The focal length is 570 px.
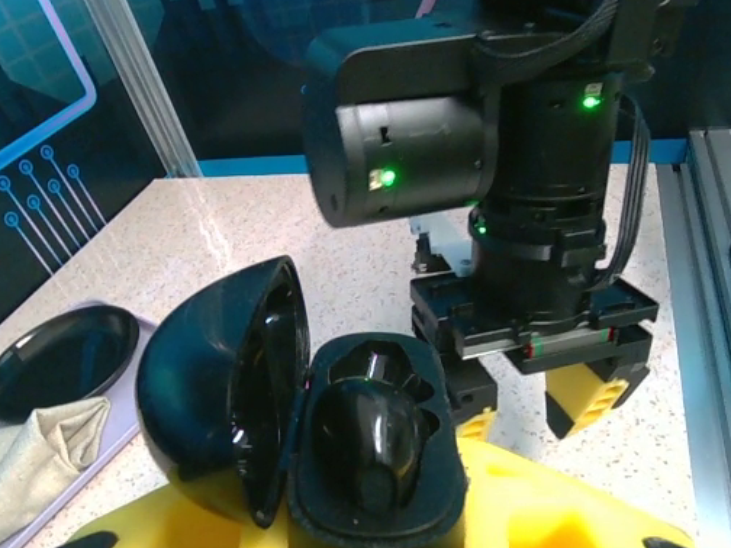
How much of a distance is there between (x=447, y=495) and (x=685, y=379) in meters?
0.417

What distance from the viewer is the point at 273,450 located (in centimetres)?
6.5

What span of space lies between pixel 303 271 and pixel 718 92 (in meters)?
0.499

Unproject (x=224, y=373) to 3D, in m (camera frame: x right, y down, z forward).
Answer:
(-0.015, 0.011, 0.060)

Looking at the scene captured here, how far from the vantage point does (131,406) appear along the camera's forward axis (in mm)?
499

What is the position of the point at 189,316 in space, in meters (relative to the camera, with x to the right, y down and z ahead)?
(-0.022, 0.005, 0.070)

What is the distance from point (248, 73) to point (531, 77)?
67.1 cm

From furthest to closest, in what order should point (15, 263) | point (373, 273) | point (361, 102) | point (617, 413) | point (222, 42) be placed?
point (222, 42)
point (15, 263)
point (373, 273)
point (617, 413)
point (361, 102)

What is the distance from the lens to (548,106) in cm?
20.5

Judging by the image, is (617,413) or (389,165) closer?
(389,165)

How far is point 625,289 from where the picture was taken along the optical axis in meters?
0.272

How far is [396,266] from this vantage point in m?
0.578

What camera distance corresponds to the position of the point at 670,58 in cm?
60.8

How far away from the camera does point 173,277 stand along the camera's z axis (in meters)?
0.651

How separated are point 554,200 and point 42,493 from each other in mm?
426

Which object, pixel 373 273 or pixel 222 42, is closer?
pixel 373 273

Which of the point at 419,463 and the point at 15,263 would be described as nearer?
the point at 419,463

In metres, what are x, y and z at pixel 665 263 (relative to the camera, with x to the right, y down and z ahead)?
(0.265, -0.010, 0.496)

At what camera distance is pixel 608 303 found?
0.261 metres

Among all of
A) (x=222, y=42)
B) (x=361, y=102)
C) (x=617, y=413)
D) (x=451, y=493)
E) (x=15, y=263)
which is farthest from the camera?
(x=222, y=42)

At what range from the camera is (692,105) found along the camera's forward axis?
2.073 ft

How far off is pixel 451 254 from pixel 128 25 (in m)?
0.677

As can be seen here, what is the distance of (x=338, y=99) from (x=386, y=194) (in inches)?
1.40
